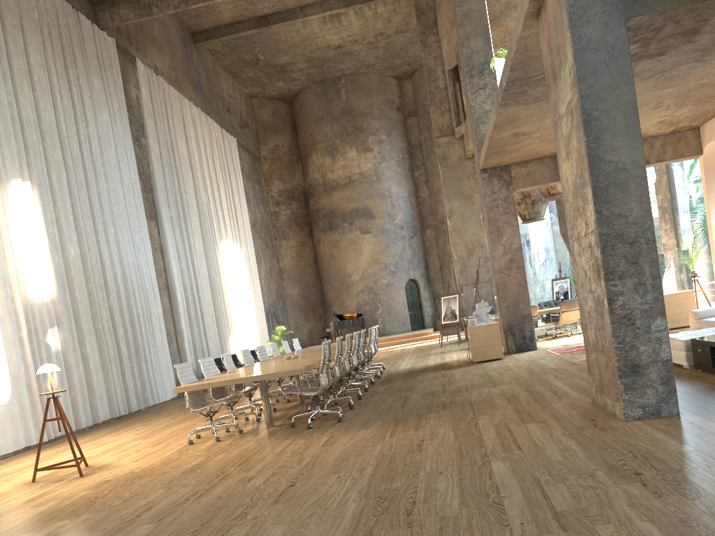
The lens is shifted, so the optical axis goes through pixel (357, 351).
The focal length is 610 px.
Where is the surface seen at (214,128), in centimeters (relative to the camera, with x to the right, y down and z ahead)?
(-484, -756, 2080)

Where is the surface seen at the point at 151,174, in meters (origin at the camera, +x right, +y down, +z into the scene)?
(-5.27, -4.50, 15.66)

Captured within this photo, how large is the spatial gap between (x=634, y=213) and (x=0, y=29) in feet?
35.4

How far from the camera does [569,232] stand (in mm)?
6136

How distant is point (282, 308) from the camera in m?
26.7

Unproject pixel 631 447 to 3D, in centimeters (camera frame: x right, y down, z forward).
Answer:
(195, 69, 437)

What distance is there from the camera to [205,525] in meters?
4.15

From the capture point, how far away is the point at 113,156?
44.7 feet

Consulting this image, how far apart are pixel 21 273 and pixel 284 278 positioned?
57.8 ft

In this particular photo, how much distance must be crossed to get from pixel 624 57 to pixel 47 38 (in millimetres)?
11128

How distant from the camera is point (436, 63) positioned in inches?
762

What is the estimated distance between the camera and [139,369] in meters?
13.3

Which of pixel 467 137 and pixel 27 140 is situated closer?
pixel 27 140

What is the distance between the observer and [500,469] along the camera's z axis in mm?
4355

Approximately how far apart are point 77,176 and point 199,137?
309 inches

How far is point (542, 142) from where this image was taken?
36.6ft

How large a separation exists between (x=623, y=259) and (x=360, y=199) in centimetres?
2209

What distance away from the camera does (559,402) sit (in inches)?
257

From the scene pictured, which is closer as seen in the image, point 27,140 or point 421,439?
point 421,439

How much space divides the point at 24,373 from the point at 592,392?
8478 millimetres

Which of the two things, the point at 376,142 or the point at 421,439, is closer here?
the point at 421,439

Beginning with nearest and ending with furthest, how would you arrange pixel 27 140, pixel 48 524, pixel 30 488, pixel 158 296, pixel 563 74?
pixel 48 524 → pixel 563 74 → pixel 30 488 → pixel 27 140 → pixel 158 296

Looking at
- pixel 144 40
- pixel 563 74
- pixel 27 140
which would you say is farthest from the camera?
pixel 144 40
